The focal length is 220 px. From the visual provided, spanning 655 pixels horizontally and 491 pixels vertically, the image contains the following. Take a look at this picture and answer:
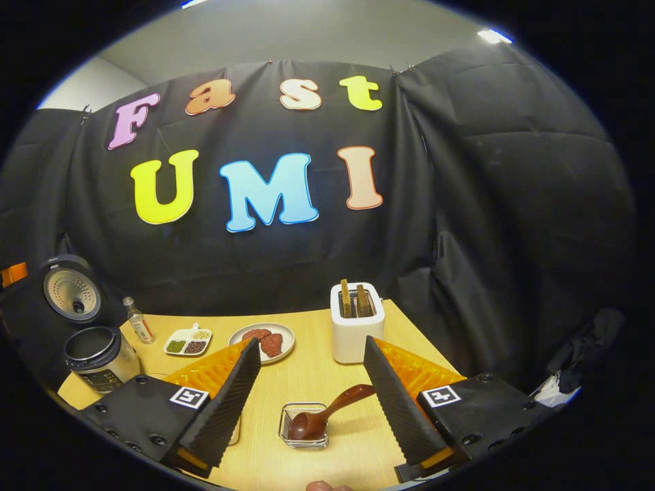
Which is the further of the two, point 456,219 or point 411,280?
point 411,280

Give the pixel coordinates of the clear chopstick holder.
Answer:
[314, 444]

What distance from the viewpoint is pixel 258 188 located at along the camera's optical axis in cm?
75.0

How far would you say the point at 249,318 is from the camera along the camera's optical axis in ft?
2.305

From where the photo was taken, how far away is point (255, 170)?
739 millimetres

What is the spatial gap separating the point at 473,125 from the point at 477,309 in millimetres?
830

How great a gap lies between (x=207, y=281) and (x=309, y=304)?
0.420 m

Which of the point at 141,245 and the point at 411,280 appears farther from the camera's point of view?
the point at 411,280

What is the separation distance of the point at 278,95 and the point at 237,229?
681mm

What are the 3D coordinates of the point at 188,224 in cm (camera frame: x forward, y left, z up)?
(69.5, 51.3, 9.2)

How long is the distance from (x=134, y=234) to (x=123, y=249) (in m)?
0.103

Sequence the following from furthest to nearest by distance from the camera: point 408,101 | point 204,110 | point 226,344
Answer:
point 408,101 → point 204,110 → point 226,344

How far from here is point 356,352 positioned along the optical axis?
1.474ft

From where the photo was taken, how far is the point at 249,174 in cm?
73.5

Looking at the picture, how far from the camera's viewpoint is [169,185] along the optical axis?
2.134 feet

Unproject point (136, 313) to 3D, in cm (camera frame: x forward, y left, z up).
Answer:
(46.8, 61.2, -24.6)

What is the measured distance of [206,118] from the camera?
0.646 meters

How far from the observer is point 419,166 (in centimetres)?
85.7

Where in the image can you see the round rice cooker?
(95,354)
